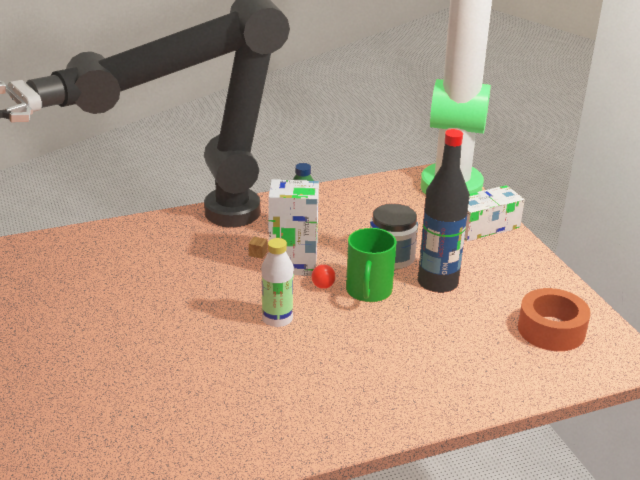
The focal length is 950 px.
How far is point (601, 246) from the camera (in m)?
2.262
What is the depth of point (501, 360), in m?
1.563
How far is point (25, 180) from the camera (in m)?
3.728
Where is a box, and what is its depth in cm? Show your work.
Position in the image: (493, 212)
Edges: (488, 190), (498, 233)
Size in pixels = sqrt((498 - 488)^2 + (233 - 190)^2) = 44 px
Actual size: about 8.7 cm
Distance = focal length * actual size / size in pixels = 950 * 8.7 / 44 = 187.8 cm
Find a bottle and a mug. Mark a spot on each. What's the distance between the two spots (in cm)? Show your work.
Bottle: pixel (444, 221), depth: about 163.9 cm
Mug: pixel (370, 268), depth: about 163.0 cm
Offset in the image plane: about 15.1 cm
Depth offset = 163.9 - 163.0 = 0.9 cm
Total distance = sqrt(offset in the image plane^2 + depth offset^2) = sqrt(15.1^2 + 0.9^2) = 15.1 cm
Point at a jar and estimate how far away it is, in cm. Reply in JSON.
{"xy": [399, 229], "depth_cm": 172.9}
